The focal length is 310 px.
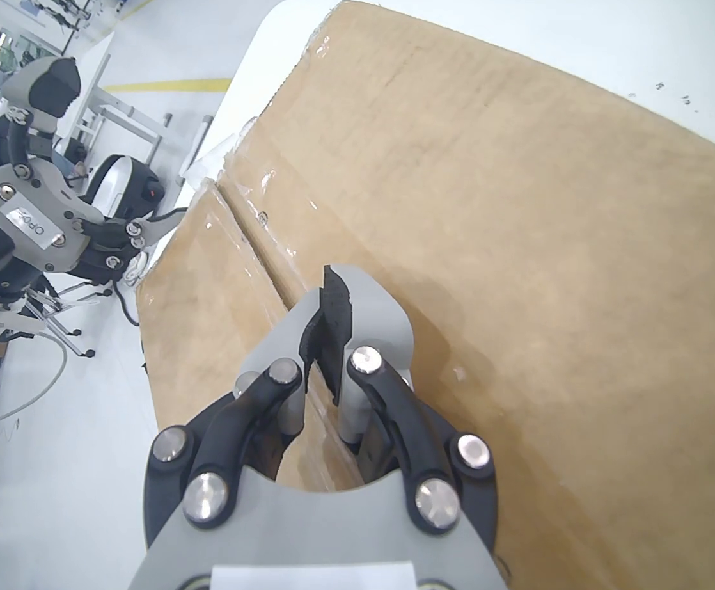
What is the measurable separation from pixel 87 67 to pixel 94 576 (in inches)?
116.14

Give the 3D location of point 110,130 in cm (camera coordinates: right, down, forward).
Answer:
(-261.7, -174.6, 286.6)

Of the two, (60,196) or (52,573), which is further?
(52,573)

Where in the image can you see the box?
(508, 220)

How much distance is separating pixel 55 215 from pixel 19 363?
4.821m

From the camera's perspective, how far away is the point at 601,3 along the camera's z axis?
231 mm

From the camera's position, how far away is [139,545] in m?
1.368

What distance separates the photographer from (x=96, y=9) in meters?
4.409

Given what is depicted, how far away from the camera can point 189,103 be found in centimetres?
199.7

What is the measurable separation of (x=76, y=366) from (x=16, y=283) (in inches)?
112.40

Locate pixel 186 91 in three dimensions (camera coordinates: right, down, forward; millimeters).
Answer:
(-1272, -1515, 2067)

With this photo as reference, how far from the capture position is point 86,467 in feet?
5.891

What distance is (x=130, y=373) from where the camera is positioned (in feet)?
5.593

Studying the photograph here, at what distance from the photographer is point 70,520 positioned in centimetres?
179.7

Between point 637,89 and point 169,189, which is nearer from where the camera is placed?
point 637,89

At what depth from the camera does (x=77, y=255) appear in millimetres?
210

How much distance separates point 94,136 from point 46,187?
446.7 cm

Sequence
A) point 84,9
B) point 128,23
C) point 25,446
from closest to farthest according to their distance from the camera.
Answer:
1. point 25,446
2. point 128,23
3. point 84,9
